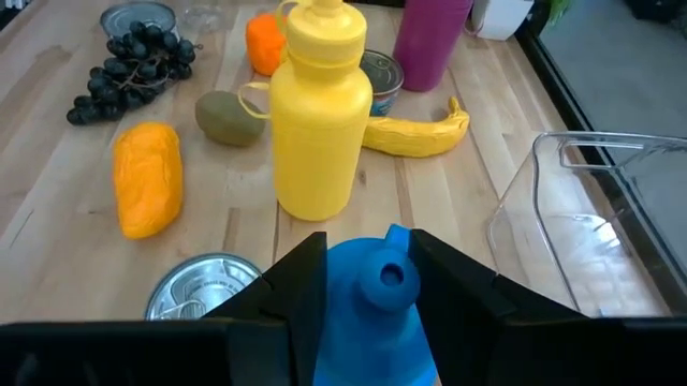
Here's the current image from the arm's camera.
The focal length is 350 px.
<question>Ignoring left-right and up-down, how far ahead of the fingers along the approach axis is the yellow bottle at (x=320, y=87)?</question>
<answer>132 mm</answer>
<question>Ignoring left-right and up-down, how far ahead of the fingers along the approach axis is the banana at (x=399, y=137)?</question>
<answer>267 mm</answer>
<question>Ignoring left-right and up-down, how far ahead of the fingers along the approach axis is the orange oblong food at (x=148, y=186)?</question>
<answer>166 mm</answer>
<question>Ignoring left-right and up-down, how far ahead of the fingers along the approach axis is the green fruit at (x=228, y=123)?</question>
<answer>244 mm</answer>
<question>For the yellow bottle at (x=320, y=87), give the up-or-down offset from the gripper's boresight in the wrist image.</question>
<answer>up by 39 mm</answer>
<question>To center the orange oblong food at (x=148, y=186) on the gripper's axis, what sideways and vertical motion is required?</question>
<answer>left by 166 mm; down by 40 mm</answer>
